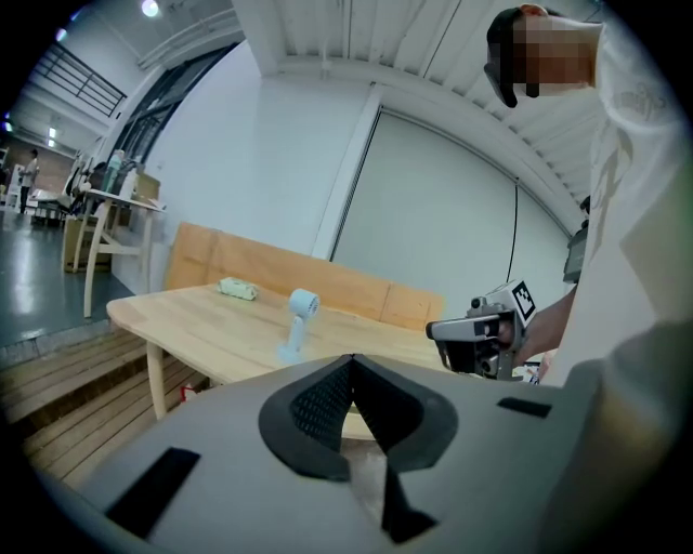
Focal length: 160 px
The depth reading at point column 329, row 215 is 99.6 cm.
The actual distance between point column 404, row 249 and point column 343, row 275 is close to 57.8 cm.
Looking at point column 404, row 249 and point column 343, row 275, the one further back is point column 404, row 249.
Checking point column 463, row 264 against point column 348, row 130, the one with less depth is point column 348, row 130.
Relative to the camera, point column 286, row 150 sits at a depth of 96.9 cm.
